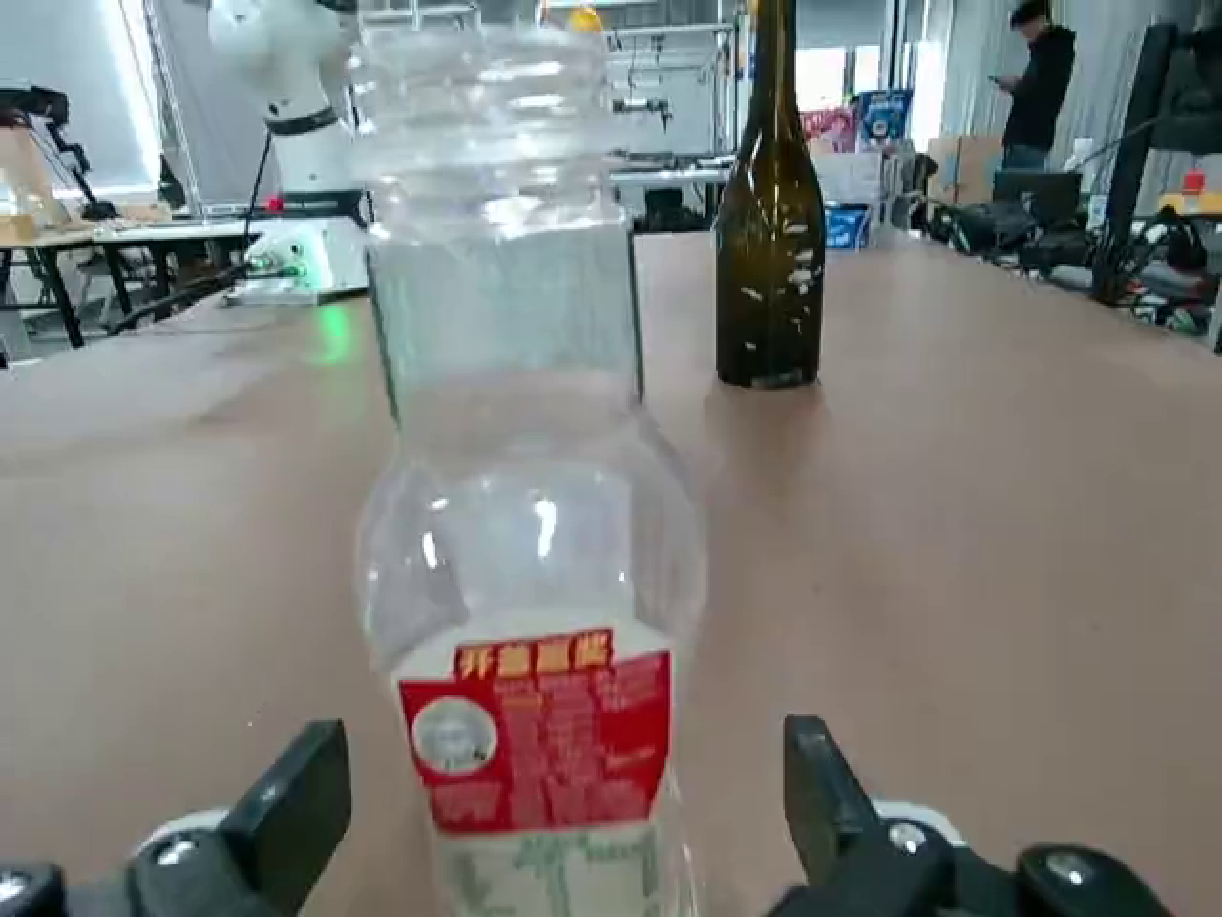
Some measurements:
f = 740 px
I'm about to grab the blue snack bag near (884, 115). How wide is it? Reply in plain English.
It's about 0.084 m across.
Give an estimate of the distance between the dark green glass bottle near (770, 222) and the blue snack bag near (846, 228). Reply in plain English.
I get 0.829 m.
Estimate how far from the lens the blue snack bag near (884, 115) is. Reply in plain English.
Somewhere near 1.308 m.
